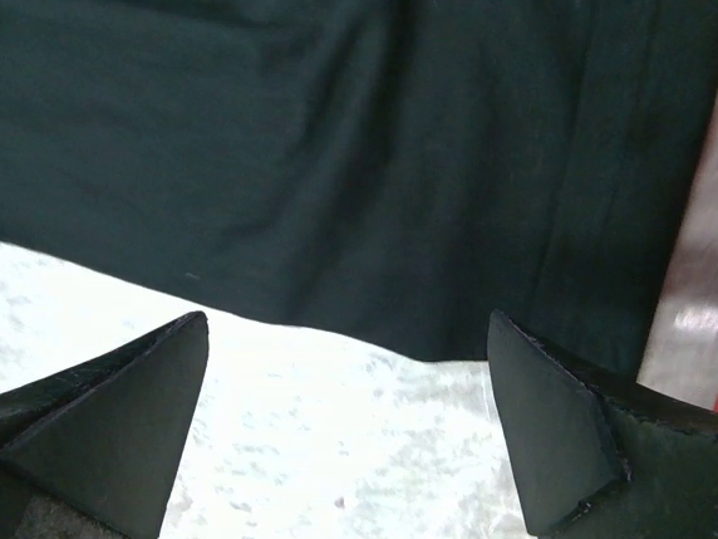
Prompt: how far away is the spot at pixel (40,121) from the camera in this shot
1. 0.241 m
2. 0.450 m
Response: 1

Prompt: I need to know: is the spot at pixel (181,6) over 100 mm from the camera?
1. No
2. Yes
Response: 2

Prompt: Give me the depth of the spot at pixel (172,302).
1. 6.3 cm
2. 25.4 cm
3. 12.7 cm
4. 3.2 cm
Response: 2

